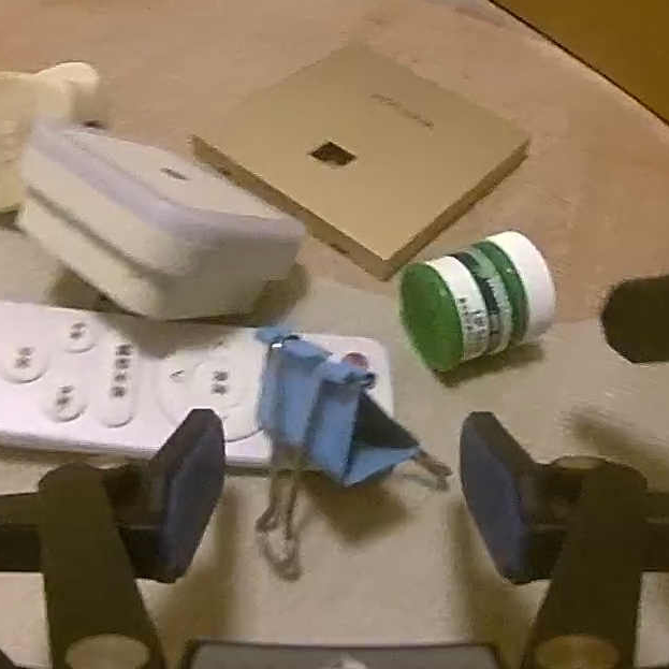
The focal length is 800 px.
Query: If you average the pixel positions of the blue binder clip and the green-capped white jar, is the result to the right or left of the blue binder clip? Answer in JSON.
Result: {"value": "right"}
Query: Would sliding the white remote rightward in the image start closing the horizontal gap to the green-capped white jar? Answer in JSON.
Result: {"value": "yes"}
Query: Someone meant to say 'the right one' of the white night-light plug and the white remote, as the camera sees them, but said 'the left one' by mistake. Which did they intend, the white remote or the white night-light plug? Answer in JSON.
Result: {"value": "the white night-light plug"}
Query: Which side of the blue binder clip, left or right from the camera's view, can a gripper come in from sideways with no risk of bumping the white night-light plug? Answer in JSON.
Result: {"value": "right"}
